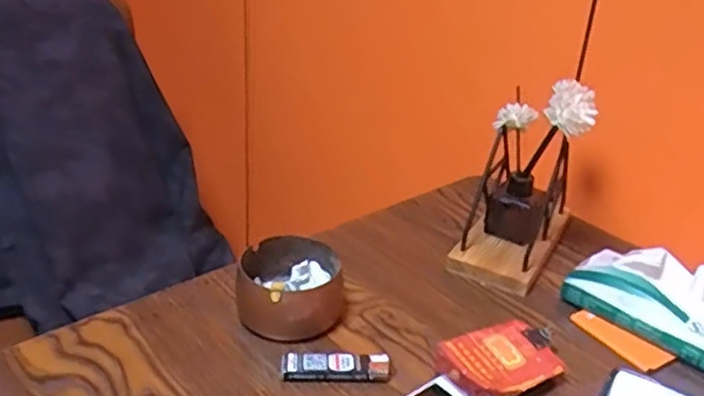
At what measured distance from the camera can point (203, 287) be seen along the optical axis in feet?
2.055

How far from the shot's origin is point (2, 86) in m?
0.981

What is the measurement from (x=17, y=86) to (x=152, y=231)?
277 mm

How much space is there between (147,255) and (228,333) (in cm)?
51.3

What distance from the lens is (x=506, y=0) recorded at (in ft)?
5.590

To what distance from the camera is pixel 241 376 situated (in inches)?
20.90

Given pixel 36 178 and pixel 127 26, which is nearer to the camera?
pixel 36 178

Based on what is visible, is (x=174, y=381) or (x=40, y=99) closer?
(x=174, y=381)

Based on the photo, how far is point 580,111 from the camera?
60.9cm

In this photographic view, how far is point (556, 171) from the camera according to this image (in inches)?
27.03

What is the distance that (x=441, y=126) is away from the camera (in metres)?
1.880

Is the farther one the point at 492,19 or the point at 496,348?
the point at 492,19

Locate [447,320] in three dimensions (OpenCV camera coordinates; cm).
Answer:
(8.2, 10.6, 60.8)

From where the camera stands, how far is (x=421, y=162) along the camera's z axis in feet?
6.264

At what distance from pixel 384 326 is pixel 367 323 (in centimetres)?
1.5

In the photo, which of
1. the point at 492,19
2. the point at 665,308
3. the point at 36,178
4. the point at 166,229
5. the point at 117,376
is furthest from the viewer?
the point at 492,19

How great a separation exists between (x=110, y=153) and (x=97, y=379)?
0.567 m

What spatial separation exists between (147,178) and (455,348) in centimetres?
68.9

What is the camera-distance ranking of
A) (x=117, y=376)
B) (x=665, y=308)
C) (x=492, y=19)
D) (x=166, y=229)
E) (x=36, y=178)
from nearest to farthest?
(x=117, y=376) < (x=665, y=308) < (x=36, y=178) < (x=166, y=229) < (x=492, y=19)

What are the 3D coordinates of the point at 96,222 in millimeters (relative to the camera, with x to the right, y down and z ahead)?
(-383, 37, 1060)

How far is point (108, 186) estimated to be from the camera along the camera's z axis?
41.20 inches

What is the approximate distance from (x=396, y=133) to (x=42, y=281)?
1065mm

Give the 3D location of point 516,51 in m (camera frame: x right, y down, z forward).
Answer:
(0.415, -0.372, 1.788)
